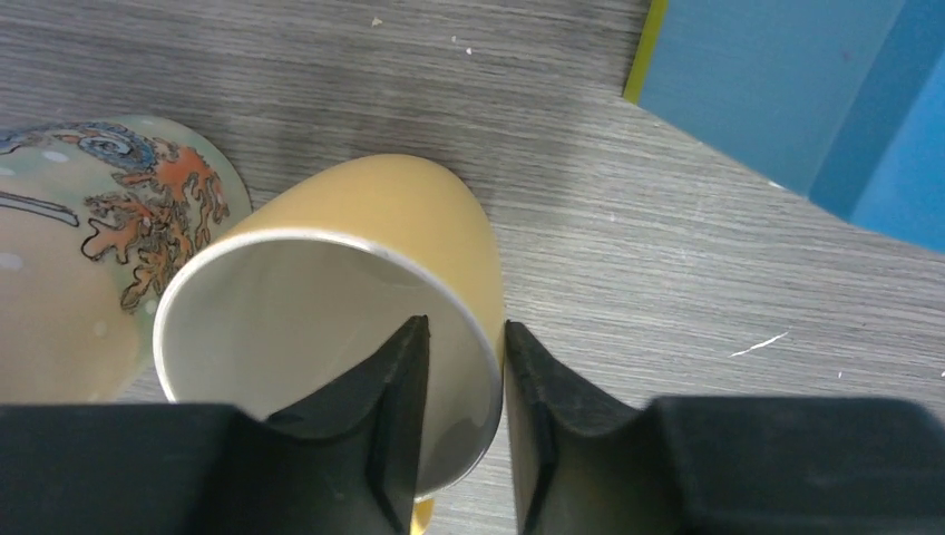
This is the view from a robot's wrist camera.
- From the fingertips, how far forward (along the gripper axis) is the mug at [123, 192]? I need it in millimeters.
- About 23 mm.
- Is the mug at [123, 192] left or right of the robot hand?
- Left.
